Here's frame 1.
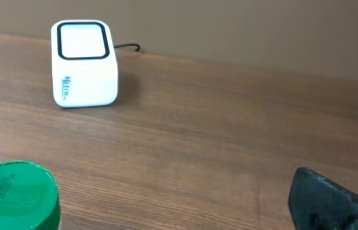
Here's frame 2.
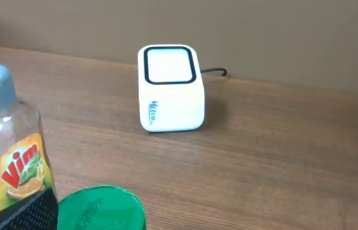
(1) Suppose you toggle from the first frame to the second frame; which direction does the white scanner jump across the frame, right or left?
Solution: right
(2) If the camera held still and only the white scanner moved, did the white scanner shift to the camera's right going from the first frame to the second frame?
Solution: yes
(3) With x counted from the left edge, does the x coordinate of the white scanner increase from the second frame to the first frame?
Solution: no
